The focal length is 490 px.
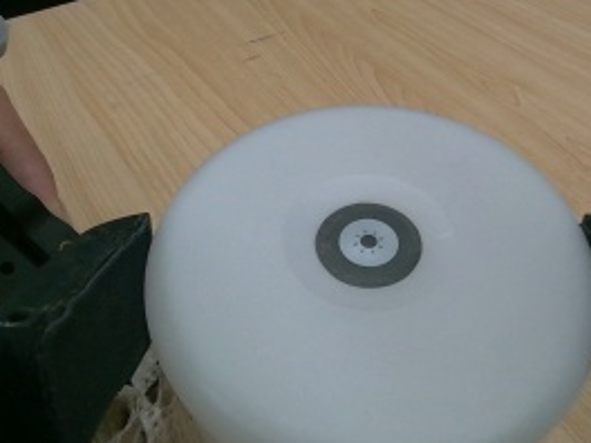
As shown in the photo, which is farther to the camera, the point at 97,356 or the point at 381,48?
the point at 381,48

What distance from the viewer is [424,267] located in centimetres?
7.4

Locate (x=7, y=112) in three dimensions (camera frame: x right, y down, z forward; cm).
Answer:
(-8.9, -3.4, 15.3)

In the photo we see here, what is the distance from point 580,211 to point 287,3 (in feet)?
0.930

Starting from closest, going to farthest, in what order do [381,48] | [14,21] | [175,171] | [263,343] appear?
[263,343] < [175,171] < [381,48] < [14,21]

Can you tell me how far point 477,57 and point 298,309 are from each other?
327mm

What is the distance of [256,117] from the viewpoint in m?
0.306

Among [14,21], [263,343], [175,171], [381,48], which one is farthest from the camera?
[14,21]

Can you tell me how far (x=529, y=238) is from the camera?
0.253ft

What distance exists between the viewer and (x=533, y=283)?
7.2 centimetres

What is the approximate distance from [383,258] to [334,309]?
12 millimetres

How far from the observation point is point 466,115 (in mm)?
298

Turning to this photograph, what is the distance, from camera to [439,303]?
71 mm

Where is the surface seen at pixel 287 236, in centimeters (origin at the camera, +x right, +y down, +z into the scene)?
(-0.1, 0.2, 7.8)

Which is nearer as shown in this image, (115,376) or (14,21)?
(115,376)

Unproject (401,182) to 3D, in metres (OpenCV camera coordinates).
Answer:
(0.019, -0.007, 0.084)

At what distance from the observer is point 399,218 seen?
79 millimetres

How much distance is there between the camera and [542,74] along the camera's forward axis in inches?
12.68

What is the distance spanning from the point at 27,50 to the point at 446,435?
410 millimetres

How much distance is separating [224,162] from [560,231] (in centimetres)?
5.9

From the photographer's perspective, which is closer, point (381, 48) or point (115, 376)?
point (115, 376)

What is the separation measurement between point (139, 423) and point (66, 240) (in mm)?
83

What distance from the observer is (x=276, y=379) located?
0.066 meters
